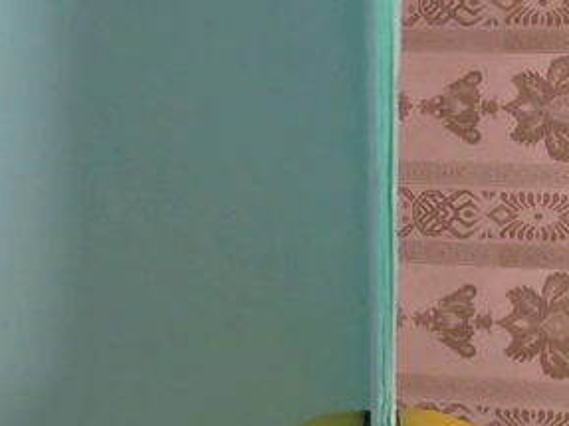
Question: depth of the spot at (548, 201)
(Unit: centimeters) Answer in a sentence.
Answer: Looking through the camera, the spot at (548, 201) is about 49.3 centimeters away.

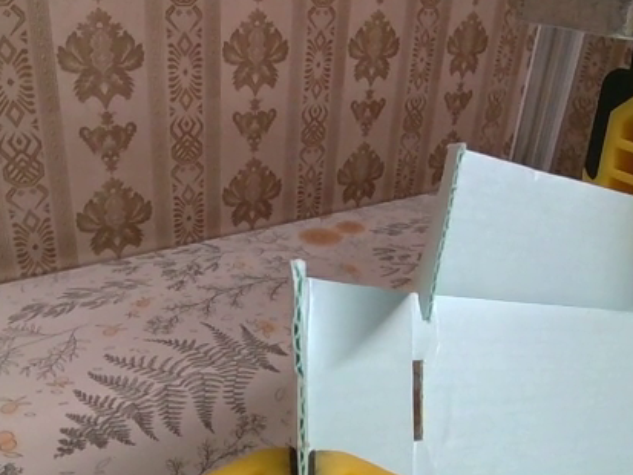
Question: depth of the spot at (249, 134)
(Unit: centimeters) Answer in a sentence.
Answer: Looking through the camera, the spot at (249, 134) is about 57.8 centimeters away.

